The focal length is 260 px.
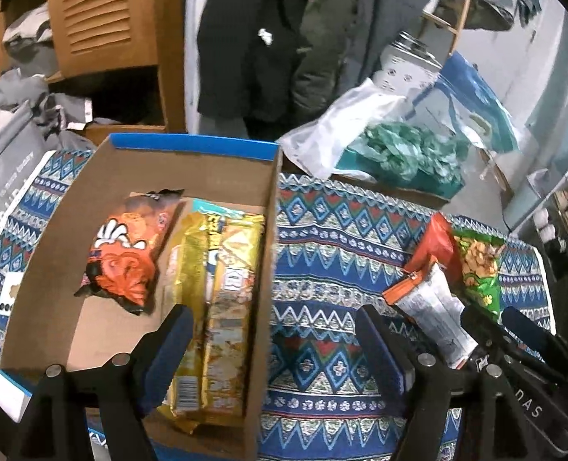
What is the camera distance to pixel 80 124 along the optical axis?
2.059 ft

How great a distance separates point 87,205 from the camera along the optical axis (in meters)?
0.240

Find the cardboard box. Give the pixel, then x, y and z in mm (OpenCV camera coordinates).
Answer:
(140, 178), at (-202, -75, 318)

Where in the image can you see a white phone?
[9,296]

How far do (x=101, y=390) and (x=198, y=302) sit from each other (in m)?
0.179

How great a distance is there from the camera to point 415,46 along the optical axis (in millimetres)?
559

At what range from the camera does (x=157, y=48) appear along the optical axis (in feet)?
1.514

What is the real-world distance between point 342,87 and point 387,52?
9.80 inches

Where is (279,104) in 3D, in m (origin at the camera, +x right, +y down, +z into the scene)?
(-0.007, -0.276, 0.515)

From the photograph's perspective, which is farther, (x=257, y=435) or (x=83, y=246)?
(x=83, y=246)

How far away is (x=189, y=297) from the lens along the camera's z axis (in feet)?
0.731

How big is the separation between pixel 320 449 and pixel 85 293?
0.306m

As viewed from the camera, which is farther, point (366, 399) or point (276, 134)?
point (276, 134)

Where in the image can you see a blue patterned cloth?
[316, 249]

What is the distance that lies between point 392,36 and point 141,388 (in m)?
0.596

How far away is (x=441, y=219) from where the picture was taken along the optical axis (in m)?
0.296

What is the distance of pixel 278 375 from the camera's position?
9.21 inches

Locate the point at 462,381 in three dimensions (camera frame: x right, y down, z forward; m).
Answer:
(0.060, 0.049, 0.059)

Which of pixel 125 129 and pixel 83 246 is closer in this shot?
pixel 83 246

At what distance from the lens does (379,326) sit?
9.3 cm
